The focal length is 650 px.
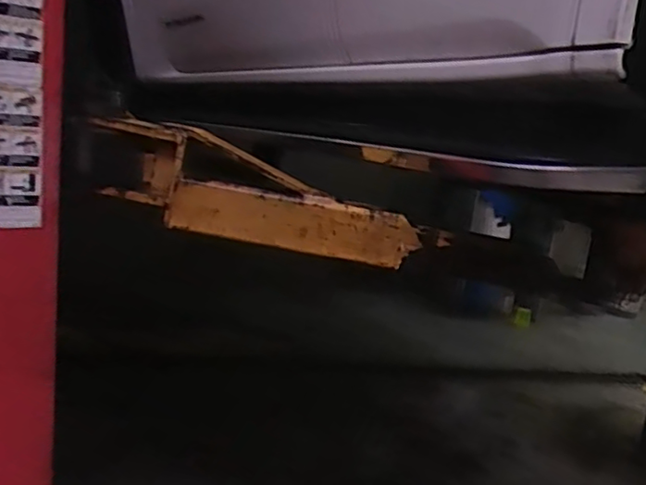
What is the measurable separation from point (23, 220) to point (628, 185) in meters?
1.076

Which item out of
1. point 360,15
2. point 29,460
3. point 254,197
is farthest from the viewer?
point 360,15

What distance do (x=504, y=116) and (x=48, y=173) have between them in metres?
0.877

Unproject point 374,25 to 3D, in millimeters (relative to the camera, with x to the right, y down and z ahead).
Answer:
(142, -602, 1805)

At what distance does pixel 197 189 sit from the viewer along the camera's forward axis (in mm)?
1144

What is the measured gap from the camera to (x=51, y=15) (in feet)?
4.061

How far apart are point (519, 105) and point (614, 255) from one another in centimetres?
32.0

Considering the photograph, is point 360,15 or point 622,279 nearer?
point 622,279

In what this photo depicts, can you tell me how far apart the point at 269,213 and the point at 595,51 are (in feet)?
1.901

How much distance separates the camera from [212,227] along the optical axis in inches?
46.02

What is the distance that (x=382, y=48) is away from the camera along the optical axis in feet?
6.098

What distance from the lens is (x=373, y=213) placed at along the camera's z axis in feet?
3.762

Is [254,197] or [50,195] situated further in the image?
[50,195]

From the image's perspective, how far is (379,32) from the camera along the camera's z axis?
1.812 m

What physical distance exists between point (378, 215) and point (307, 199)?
0.421ft

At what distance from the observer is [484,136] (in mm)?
1195

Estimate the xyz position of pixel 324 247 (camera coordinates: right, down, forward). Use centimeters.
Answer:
(0.2, 0.9, 115.4)

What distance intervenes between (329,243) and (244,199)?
0.554ft

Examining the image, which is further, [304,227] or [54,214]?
[54,214]

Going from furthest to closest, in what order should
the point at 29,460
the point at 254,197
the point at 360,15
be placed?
the point at 360,15
the point at 29,460
the point at 254,197

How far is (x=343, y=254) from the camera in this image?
45.68 inches

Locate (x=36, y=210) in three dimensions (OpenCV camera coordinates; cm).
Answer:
(-56.6, -6.3, 128.5)

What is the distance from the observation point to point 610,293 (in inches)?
46.36
